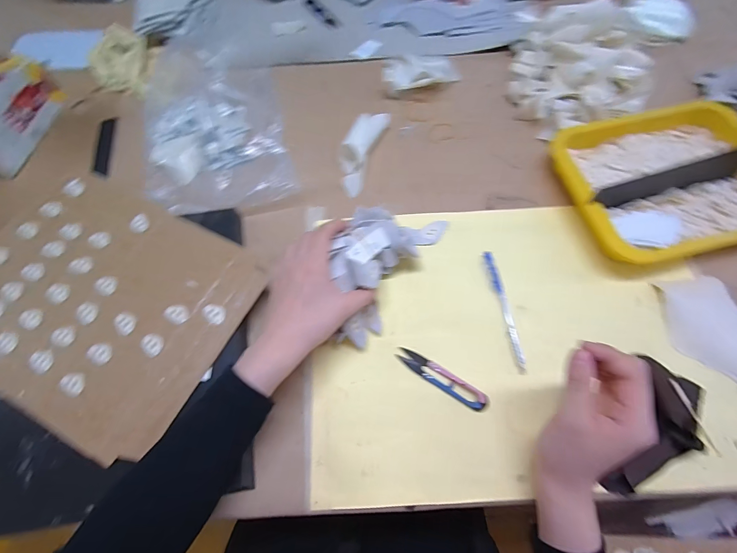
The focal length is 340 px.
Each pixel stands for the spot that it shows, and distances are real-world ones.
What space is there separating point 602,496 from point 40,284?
0.62 meters

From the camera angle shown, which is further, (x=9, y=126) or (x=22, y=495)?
(x=9, y=126)

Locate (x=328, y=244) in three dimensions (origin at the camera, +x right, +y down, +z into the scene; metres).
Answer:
(-0.041, -0.033, 0.344)

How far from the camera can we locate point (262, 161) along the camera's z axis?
444mm

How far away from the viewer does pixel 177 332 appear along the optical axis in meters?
0.35

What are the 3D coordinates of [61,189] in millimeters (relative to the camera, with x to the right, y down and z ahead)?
(-388, -111, 426)

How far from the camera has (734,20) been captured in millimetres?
590

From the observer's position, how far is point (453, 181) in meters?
0.46

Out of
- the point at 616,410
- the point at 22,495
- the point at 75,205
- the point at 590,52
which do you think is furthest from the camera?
the point at 590,52

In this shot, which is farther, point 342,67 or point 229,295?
point 342,67

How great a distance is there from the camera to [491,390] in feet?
1.12

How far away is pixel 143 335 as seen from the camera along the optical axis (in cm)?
35.0

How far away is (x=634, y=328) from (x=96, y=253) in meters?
0.61

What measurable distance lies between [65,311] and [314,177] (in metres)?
0.31

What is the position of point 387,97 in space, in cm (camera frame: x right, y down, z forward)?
(2.9, -27.1, 50.9)

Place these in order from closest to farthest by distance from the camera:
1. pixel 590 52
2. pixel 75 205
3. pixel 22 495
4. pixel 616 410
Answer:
pixel 616 410, pixel 22 495, pixel 75 205, pixel 590 52

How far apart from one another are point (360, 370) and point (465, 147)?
338mm

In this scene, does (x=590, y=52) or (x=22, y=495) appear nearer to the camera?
(x=22, y=495)

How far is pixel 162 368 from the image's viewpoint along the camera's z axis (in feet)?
1.11

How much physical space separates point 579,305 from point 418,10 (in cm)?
55.3

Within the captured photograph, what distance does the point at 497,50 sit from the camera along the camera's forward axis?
537mm

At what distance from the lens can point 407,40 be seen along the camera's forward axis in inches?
22.42

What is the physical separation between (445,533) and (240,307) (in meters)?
0.40
